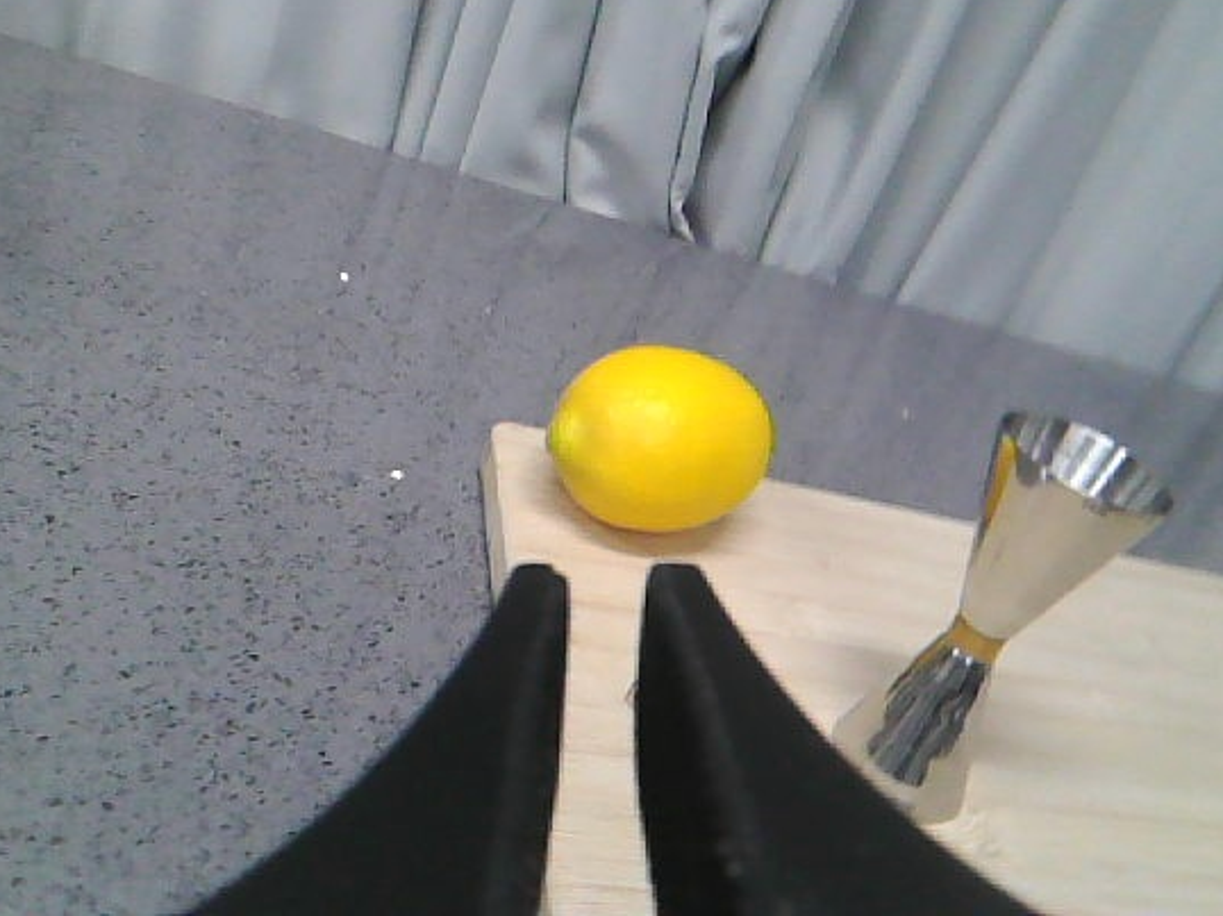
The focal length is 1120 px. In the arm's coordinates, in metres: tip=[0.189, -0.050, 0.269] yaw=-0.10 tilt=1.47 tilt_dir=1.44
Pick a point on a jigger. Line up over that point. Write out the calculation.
Jigger: pixel (1071, 501)
Spot straight below the gripper: (606, 643)
Offset right in the picture ≈ 0.139 m
Offset up in the picture ≈ 0.142 m
Picture right, in the arm's axes = (cos(yaw), sin(yaw)) = (cos(-0.10), sin(-0.10)) = (0.995, -0.100)
Picture up, in the arm's axes = (-sin(yaw), cos(yaw)) = (0.100, 0.995)
Move = offset right × picture right + offset up × picture up = 0.139 × (0.995, -0.100) + 0.142 × (0.100, 0.995) = (0.153, 0.127) m
Goal = tip + move = (0.189, -0.050) + (0.153, 0.127) = (0.342, 0.077) m
Length of the move = √(0.153² + 0.127²) = 0.199 m
Lined up already (within 0.02 m)? 0.199 ≥ 0.02, so no
